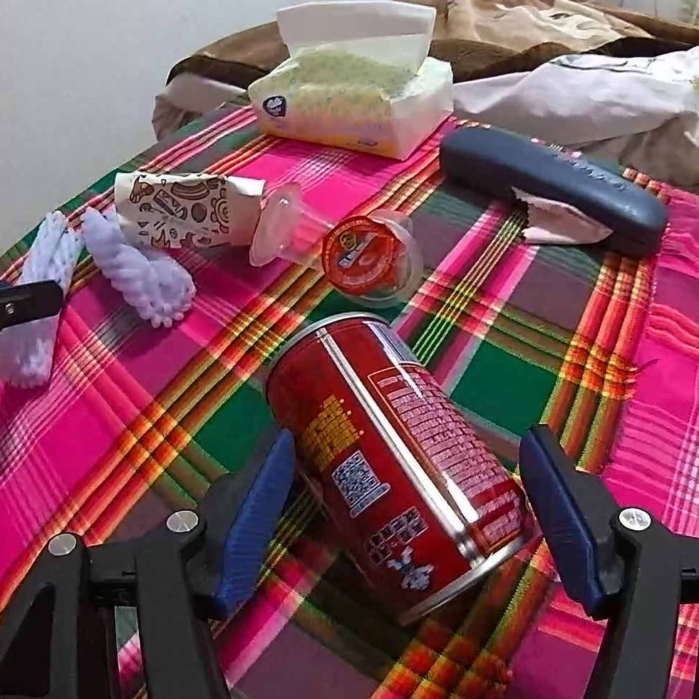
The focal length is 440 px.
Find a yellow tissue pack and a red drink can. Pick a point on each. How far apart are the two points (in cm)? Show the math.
Yellow tissue pack: at (359, 81), depth ≈ 26.6 cm
Red drink can: at (426, 512), depth ≈ 9.7 cm
Difference in the image plane ≈ 21.3 cm
Depth difference = 26.6 - 9.7 = 16.9 cm
Total distance = sqrt(difference in the image plane^2 + depth difference^2) = sqrt(21.3^2 + 16.9^2) = 27.2 cm
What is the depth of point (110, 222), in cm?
20.8
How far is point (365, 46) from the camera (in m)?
0.262
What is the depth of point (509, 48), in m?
0.428
